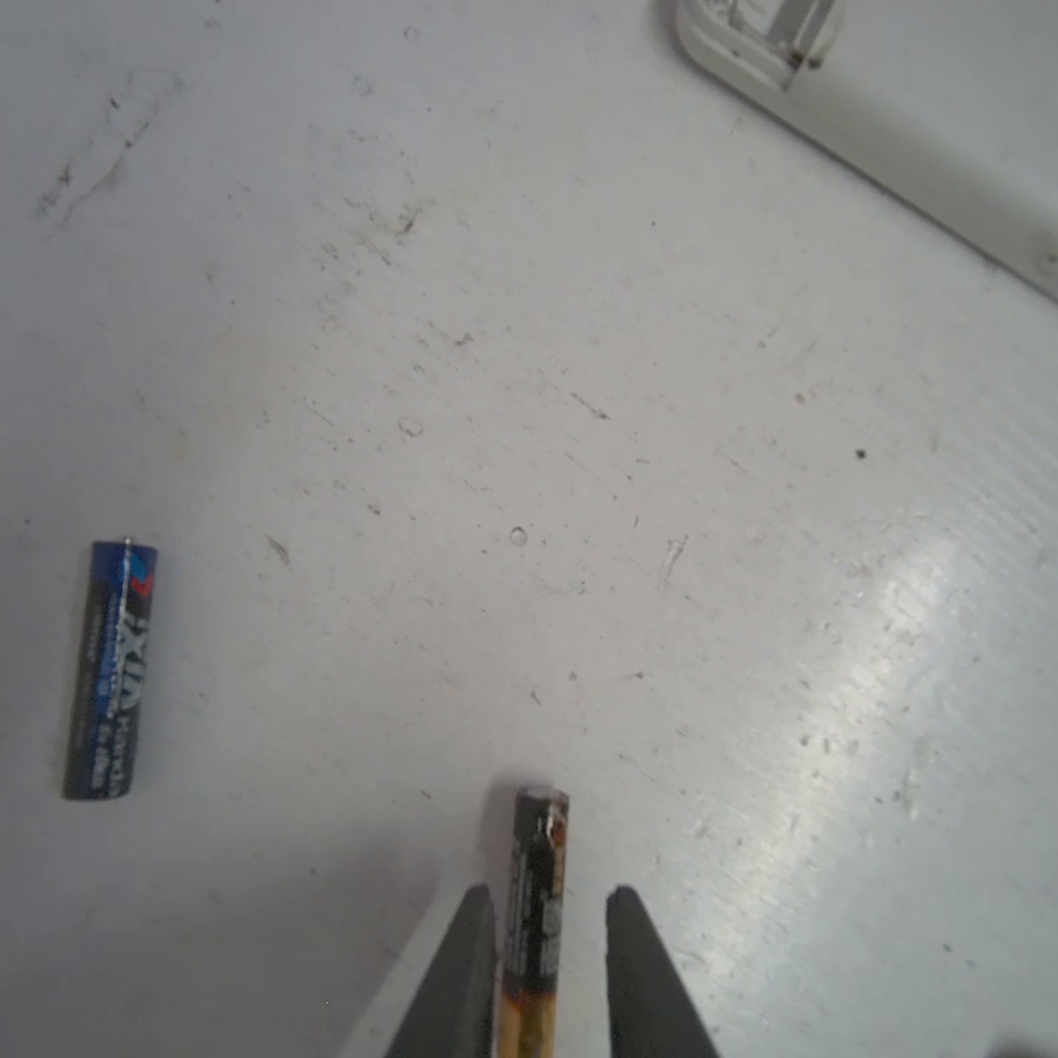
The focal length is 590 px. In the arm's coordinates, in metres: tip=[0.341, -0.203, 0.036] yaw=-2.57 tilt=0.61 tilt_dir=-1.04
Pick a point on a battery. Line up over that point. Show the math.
Battery: at (120, 563)
Spot straight below the gripper: (536, 894)
Gap right in the picture ≈ -0.076 m
Gap up in the picture ≈ 0.055 m
Picture right, in the arm's axes = (cos(yaw), sin(yaw)) = (cos(-2.57), sin(-2.57)) = (-0.841, -0.541)
Picture up, in the arm's axes = (-sin(yaw), cos(yaw)) = (0.541, -0.841)
Move = gap right × picture right + gap up × picture up = -0.076 × (-0.841, -0.541) + 0.055 × (0.541, -0.841) = (0.094, -0.005) m
Target = tip + move = (0.341, -0.203) + (0.094, -0.005) = (0.435, -0.208) m
Distance to move = √(0.094² + (-0.005)²) = 0.094 m
Lined up to begin with (within 0.02 m)? 0.094 ≥ 0.02, so no
